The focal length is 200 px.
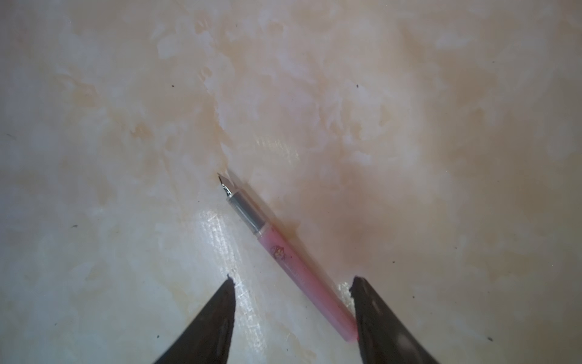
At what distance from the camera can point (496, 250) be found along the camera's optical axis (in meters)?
0.12

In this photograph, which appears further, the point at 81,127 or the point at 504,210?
the point at 81,127

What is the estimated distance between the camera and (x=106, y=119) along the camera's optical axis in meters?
0.14

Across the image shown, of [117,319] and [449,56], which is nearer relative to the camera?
[449,56]

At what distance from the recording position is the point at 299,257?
0.13 m

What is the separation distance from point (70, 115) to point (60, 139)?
18mm

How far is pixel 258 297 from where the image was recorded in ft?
0.44

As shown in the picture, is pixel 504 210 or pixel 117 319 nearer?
pixel 504 210

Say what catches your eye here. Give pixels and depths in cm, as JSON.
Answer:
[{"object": "pink pen", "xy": [280, 251], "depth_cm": 12.1}]

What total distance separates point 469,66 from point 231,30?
0.15 metres

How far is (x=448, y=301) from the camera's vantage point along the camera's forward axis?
124mm

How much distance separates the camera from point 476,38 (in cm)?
11.8

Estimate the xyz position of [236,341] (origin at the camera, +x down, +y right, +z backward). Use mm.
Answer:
(106, -39, -136)

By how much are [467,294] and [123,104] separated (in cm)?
24.9

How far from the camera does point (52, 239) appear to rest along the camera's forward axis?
14.6 cm

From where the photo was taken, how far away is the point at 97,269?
0.471ft

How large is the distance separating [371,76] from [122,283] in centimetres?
21.1

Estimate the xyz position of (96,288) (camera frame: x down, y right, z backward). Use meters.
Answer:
(0.076, -0.140, -0.144)
